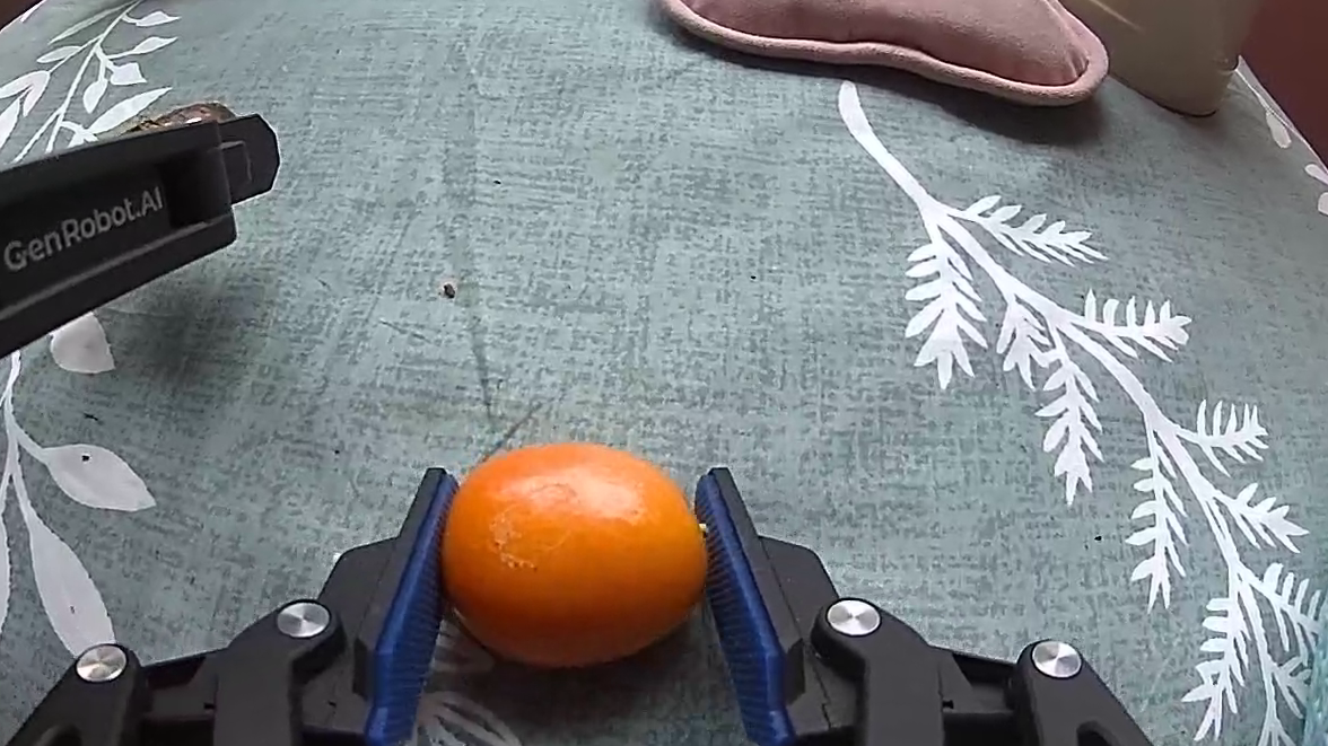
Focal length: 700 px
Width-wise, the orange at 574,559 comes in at 4cm.
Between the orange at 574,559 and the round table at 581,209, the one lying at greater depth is the round table.
